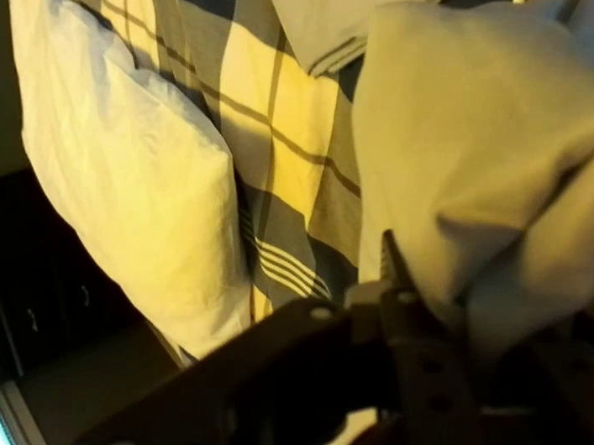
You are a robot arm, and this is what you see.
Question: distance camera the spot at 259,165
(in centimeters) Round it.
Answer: about 66 centimeters

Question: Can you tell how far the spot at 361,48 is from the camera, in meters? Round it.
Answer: about 0.48 meters

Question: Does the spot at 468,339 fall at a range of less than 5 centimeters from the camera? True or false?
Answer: false

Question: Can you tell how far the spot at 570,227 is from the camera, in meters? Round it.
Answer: about 0.10 meters

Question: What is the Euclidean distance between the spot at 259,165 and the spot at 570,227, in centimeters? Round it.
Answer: about 57 centimeters

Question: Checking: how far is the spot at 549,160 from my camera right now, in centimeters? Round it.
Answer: about 10 centimeters

